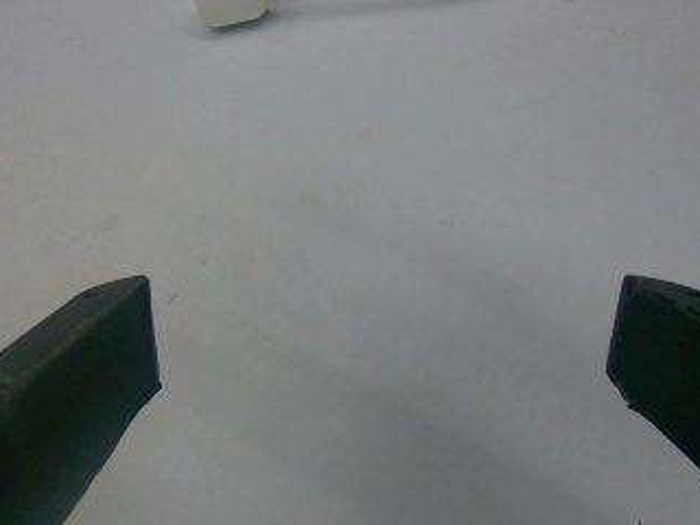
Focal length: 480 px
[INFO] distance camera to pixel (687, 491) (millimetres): 148
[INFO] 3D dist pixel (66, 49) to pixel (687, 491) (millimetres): 344
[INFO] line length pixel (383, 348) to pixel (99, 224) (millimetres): 136
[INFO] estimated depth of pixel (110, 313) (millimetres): 75
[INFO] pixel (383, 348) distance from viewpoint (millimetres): 173
